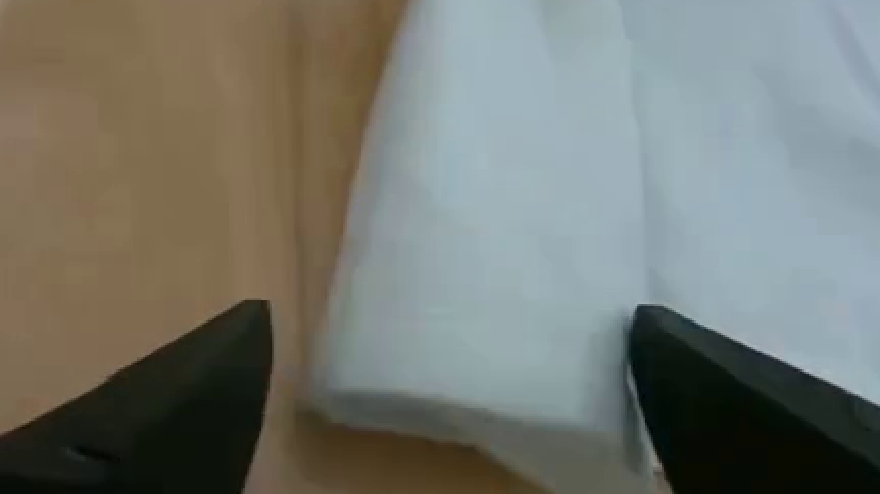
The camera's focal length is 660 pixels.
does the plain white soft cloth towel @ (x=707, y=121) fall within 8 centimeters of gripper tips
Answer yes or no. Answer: No
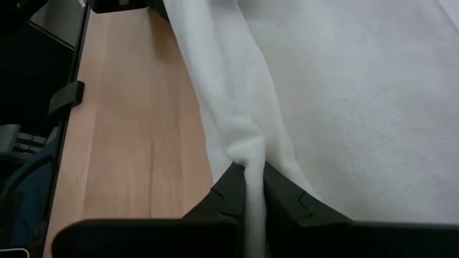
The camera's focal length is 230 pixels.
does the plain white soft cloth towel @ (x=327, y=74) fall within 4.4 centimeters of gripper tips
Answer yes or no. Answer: No
